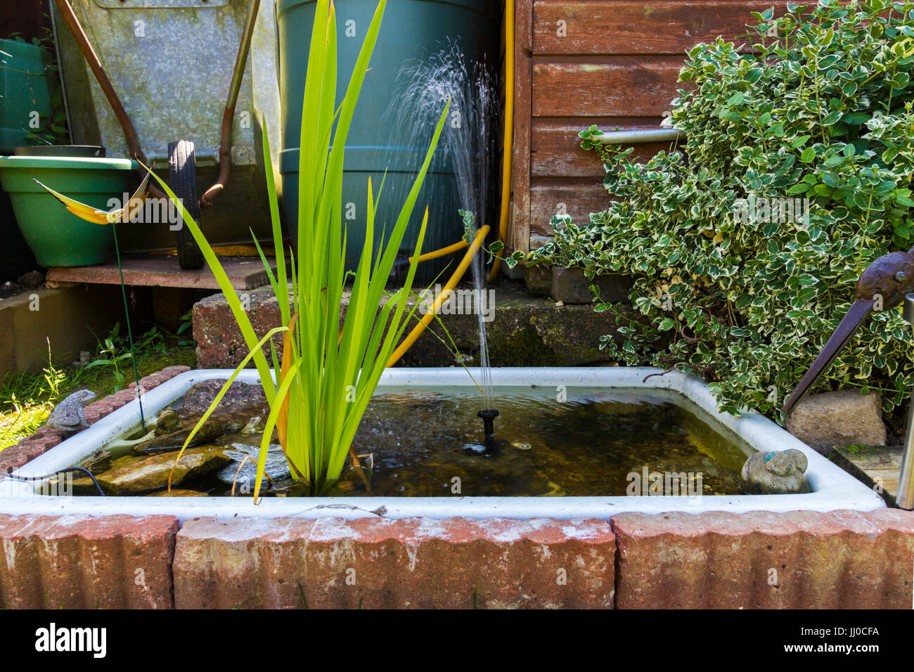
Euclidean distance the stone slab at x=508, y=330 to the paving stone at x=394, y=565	71.3 cm
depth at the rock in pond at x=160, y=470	95.7 cm
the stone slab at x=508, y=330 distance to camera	144.3 cm
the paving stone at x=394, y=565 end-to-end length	40.0 cm
